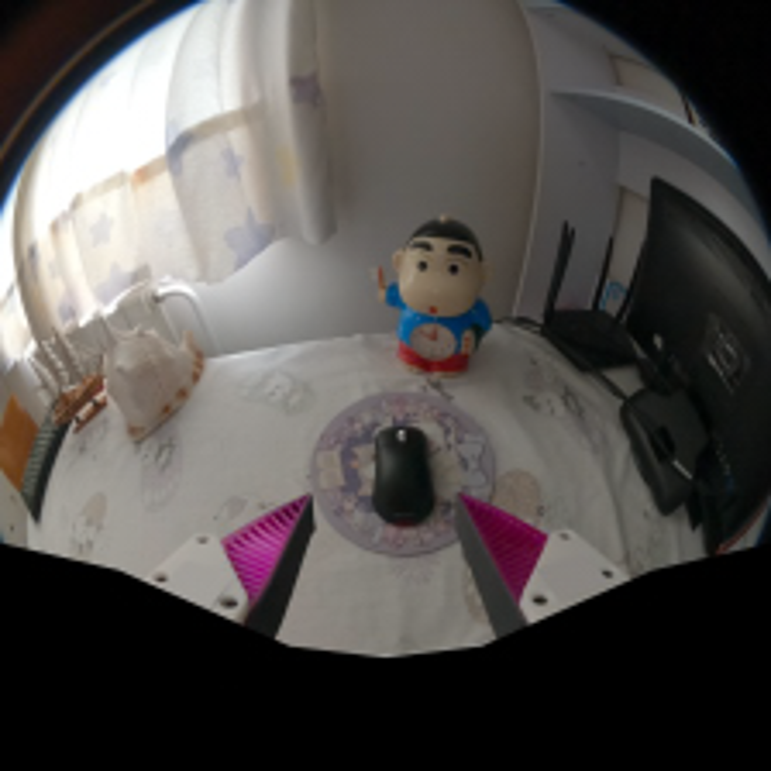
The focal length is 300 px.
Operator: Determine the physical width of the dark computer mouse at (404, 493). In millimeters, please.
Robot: 56 millimeters
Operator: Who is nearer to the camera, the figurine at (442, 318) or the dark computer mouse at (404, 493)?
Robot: the dark computer mouse
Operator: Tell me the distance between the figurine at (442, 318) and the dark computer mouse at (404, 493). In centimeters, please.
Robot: 22.0 centimeters
